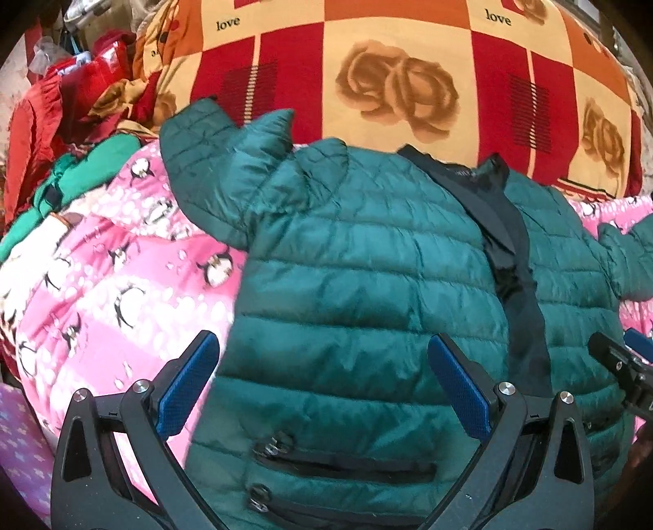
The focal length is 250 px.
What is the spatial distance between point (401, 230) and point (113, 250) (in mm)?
373

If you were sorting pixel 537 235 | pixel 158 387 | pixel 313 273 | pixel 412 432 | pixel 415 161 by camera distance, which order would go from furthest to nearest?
1. pixel 415 161
2. pixel 537 235
3. pixel 313 273
4. pixel 412 432
5. pixel 158 387

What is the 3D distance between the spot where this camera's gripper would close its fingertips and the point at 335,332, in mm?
32

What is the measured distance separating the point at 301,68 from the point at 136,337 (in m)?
0.46

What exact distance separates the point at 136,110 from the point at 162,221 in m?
0.36

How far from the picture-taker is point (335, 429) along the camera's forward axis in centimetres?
12.6

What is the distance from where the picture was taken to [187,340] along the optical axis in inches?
7.13

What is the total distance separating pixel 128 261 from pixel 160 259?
0.205 ft

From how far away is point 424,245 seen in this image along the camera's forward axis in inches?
8.01

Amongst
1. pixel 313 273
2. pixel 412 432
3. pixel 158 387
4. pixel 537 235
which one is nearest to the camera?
pixel 158 387

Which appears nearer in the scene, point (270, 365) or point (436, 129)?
point (270, 365)

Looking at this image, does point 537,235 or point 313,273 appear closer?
point 313,273

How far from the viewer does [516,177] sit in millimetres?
281

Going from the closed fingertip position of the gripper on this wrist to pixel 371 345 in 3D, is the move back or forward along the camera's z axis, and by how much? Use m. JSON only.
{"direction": "forward", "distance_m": 0.023}

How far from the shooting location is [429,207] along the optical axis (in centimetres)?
23.6

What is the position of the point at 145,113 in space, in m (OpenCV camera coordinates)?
(-0.388, -0.337, 0.370)

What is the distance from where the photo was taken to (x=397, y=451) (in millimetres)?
115

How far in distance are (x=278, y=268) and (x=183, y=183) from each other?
233mm

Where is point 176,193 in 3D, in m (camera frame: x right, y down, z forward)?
(-0.201, -0.101, 0.292)

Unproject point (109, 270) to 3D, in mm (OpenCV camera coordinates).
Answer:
(-297, 5, 256)

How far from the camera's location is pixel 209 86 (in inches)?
14.21

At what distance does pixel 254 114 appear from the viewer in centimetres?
37.2

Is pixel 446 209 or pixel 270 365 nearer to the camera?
pixel 270 365

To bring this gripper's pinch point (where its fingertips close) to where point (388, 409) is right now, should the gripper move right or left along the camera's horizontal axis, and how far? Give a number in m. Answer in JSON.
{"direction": "right", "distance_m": 0.039}

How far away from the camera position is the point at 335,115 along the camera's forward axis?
0.35m

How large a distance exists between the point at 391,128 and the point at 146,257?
39.7cm

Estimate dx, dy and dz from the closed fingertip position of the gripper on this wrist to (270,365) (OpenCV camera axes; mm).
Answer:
(-33, 27, 18)
